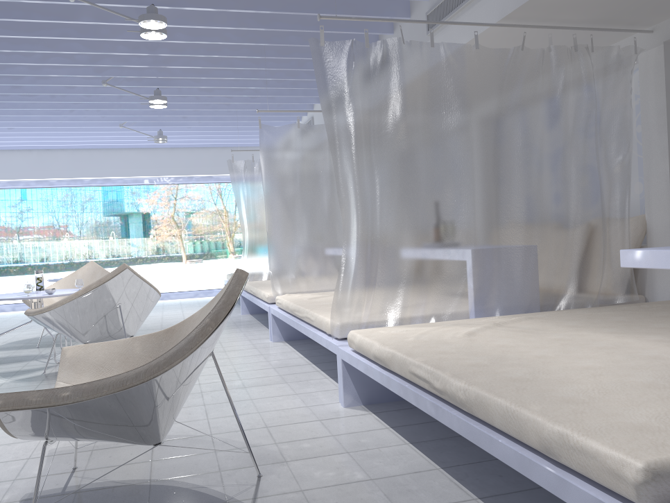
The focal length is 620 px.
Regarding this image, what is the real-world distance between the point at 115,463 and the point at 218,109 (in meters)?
5.50

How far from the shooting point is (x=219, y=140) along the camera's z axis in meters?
9.71

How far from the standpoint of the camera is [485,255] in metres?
3.34

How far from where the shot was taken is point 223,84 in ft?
20.6

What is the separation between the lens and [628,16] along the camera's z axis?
11.3 feet

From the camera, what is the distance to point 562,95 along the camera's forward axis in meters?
3.43

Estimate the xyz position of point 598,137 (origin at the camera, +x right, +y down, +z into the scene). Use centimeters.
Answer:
(155, -67, 361)

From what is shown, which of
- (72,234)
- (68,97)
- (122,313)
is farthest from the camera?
(72,234)

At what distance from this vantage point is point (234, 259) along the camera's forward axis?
11917 millimetres

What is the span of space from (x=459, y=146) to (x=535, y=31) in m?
0.95

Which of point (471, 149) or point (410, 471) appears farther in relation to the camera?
point (471, 149)

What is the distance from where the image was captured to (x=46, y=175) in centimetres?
940

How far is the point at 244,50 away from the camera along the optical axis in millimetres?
5278

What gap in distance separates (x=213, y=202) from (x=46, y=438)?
1018 cm

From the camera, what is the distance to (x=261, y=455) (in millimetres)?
2456

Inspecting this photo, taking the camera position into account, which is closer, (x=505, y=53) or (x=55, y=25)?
(x=505, y=53)

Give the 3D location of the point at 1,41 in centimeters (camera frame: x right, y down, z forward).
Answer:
(-260, -164, 478)

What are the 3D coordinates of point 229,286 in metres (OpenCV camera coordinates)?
(-0.36, 0.12, 2.13)

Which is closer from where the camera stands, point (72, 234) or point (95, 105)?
point (95, 105)

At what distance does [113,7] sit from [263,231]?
3.54 m

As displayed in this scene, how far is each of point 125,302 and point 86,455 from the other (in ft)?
5.97

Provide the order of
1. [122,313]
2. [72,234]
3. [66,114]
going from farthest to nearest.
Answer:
[72,234] > [66,114] > [122,313]

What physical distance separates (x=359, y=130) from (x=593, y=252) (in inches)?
60.3
